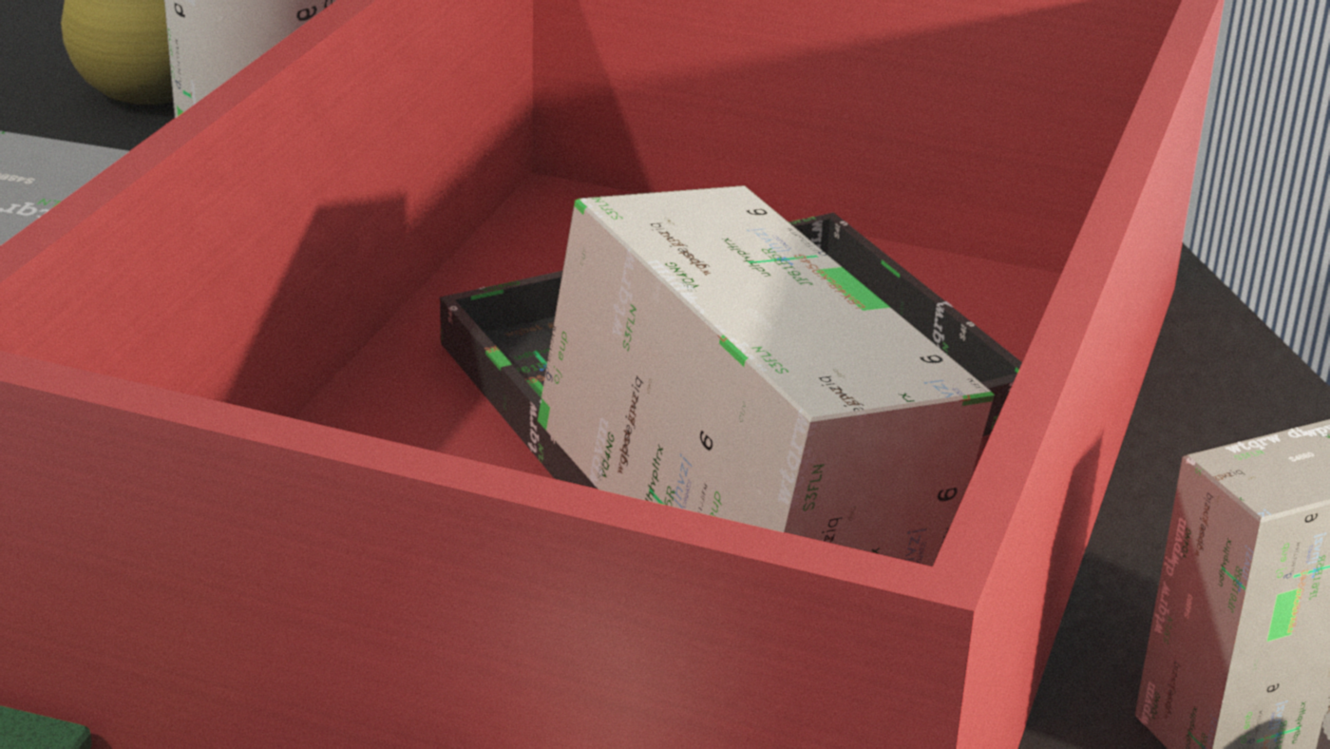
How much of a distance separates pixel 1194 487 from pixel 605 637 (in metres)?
0.17

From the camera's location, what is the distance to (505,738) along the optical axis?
1.606 feet

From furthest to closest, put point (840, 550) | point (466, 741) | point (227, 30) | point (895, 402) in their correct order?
point (227, 30), point (895, 402), point (466, 741), point (840, 550)

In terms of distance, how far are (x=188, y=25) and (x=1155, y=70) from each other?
0.32m

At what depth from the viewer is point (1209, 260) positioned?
147.4 centimetres

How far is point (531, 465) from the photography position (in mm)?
680

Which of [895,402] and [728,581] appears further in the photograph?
[895,402]

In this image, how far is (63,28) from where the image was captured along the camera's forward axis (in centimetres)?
88.6

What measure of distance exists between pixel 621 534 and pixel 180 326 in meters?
0.21

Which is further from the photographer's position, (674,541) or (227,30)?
(227,30)

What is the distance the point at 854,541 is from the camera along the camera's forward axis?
0.57 meters

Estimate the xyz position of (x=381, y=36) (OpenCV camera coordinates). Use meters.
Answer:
(-0.091, -0.108, 0.702)

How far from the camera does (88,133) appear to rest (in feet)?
2.89

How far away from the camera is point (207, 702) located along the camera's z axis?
1.698 ft

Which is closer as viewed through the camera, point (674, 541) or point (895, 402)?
point (674, 541)

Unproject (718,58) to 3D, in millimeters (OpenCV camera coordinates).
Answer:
(20, -116, 805)

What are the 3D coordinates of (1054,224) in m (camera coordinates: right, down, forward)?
(0.141, -0.054, 0.791)

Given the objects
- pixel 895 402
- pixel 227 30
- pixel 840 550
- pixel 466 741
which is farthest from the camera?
pixel 227 30

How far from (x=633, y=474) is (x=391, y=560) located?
0.15 meters

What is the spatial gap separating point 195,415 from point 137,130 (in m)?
0.43

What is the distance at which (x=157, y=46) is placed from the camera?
2.855 feet

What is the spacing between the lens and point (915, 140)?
0.79 meters

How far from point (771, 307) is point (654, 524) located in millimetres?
149
